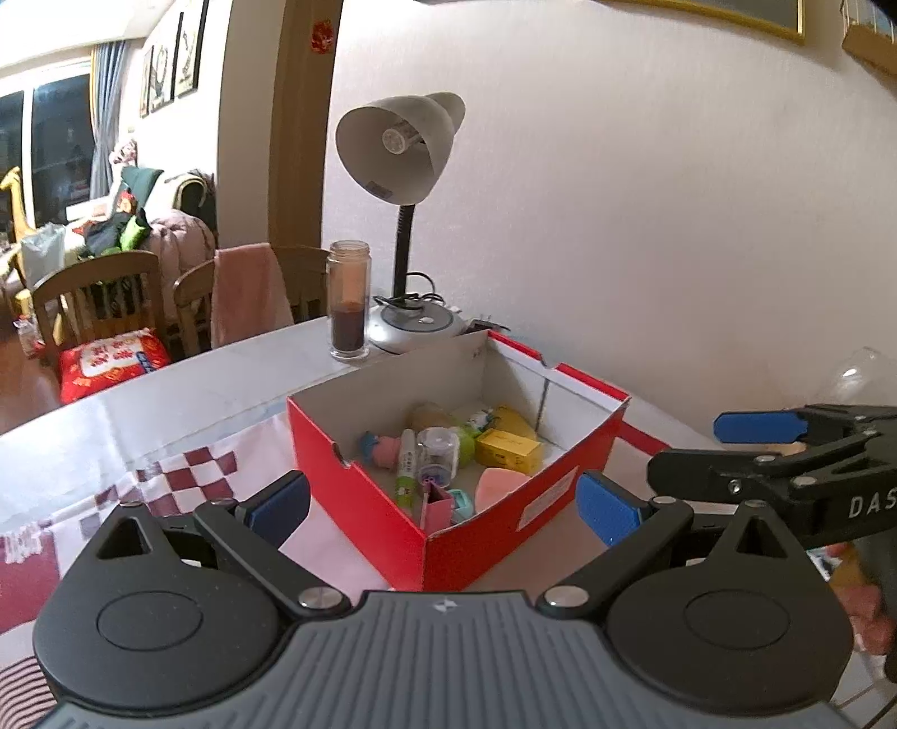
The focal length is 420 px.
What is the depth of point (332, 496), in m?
0.355
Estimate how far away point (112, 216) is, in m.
1.681
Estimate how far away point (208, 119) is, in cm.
156.7
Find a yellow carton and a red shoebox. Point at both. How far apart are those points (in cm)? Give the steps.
Yellow carton: pixel (499, 449), depth ≈ 43.6 cm
Red shoebox: pixel (574, 414), depth ≈ 46.5 cm
Difference across the image ≈ 9.7 cm
Depth difference = 46.5 − 43.6 = 2.9 cm
Total distance = √(difference across the image² + depth difference²) = √(9.7² + 2.9²) = 10.1 cm
